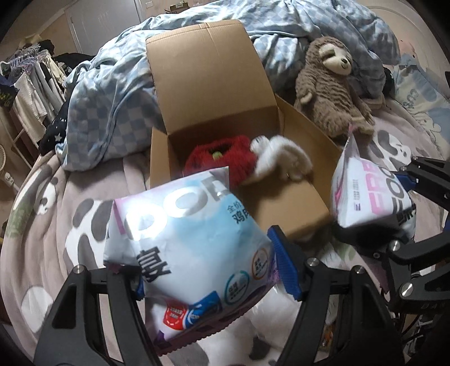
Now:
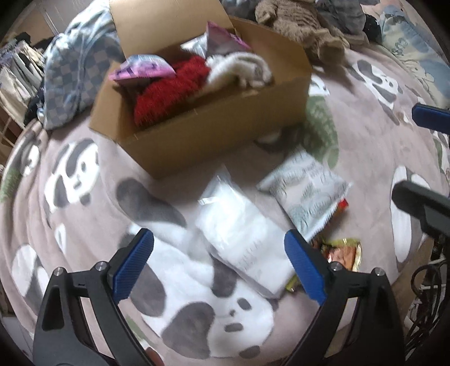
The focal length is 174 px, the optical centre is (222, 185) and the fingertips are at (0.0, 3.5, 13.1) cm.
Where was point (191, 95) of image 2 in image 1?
[239, 183]
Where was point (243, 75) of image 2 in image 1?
[285, 165]
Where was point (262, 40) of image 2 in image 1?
[304, 129]
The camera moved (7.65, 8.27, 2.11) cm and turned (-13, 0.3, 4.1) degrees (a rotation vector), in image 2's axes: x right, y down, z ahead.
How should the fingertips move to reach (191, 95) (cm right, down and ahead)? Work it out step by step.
Match in image 1: (239, 183)
Lens distortion: too large to triangulate
Depth ≈ 21.6 cm
Right of the camera ≈ -4.3 cm
Down from the camera ≈ -12.4 cm
From the fingertips = (right, down, depth) - fingertips = (-4.3, -12.4, 21.6) - (0.0, 3.5, 13.1) = (-4.3, -15.9, 8.5) cm
Between the fingers? no
